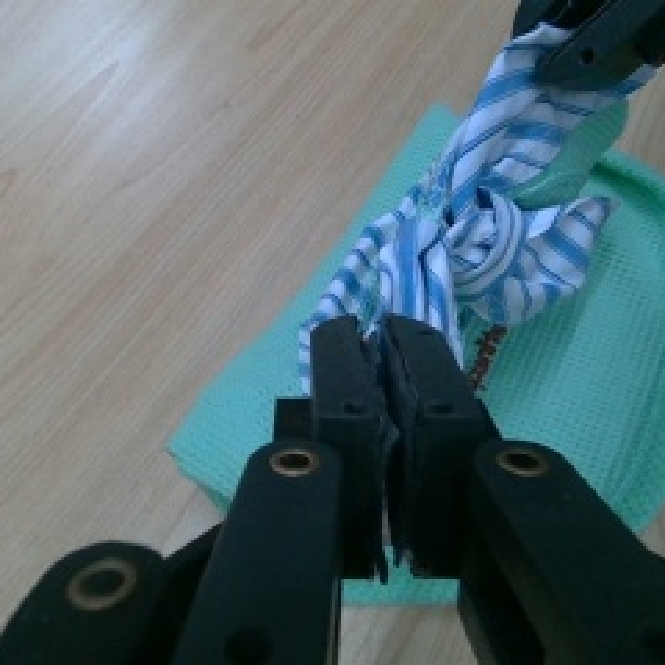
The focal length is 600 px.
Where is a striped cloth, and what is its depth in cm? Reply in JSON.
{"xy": [461, 256], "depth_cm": 13.7}
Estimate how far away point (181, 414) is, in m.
0.20
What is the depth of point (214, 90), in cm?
26.4
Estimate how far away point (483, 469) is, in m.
0.07
